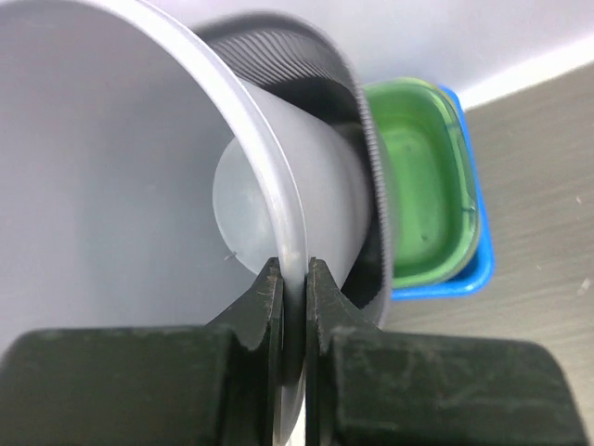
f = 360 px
I need to know: is the point at (539, 291) over 90 centimetres from the camera?
No.

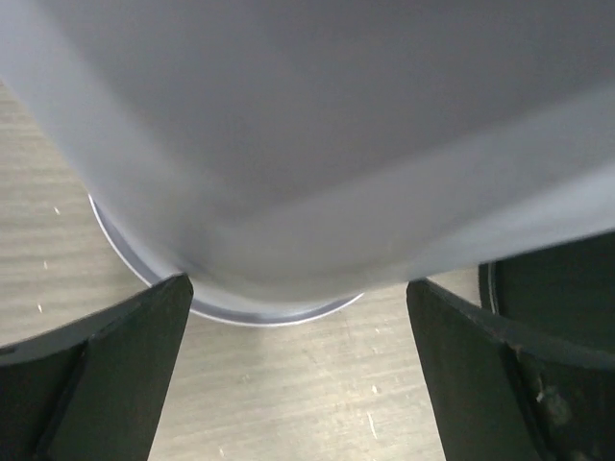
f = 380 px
I need to know: is the point at (288, 340) over 50 centimetres from the camera?
No.

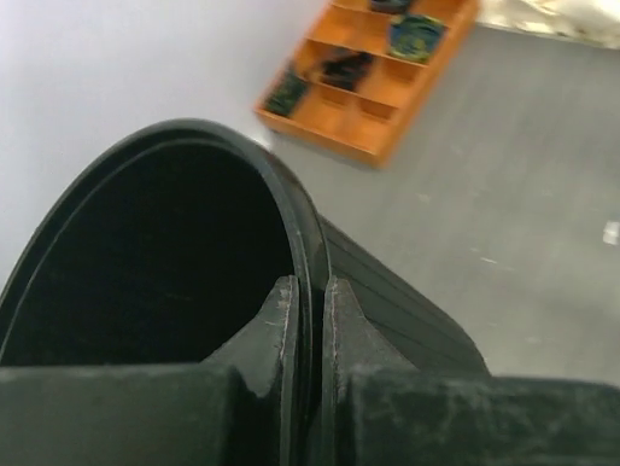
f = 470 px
I need to know: is the point at (404, 51) over 42 centimetres from the camera?
Yes.

